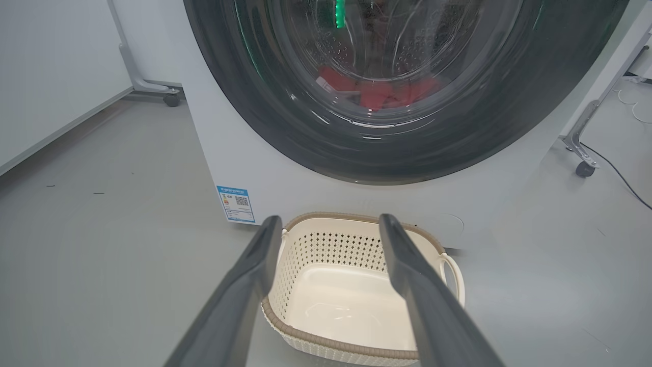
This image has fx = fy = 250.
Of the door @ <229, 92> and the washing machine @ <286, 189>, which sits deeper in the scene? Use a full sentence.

Out of the door @ <229, 92> and the washing machine @ <286, 189>, the one further from the camera is the washing machine.

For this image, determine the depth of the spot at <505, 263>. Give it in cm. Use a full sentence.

The spot at <505, 263> appears at a camera distance of 53.5 centimetres.

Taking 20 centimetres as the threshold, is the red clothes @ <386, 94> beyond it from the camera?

Yes.

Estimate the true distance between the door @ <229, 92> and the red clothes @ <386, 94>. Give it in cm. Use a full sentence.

The distance of the door @ <229, 92> from the red clothes @ <386, 94> is about 21.2 centimetres.

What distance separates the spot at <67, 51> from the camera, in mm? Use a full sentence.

The camera is separated from the spot at <67, 51> by 597 millimetres.

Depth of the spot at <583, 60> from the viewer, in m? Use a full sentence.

From where the picture was taken, the spot at <583, 60> is about 0.237 metres away.

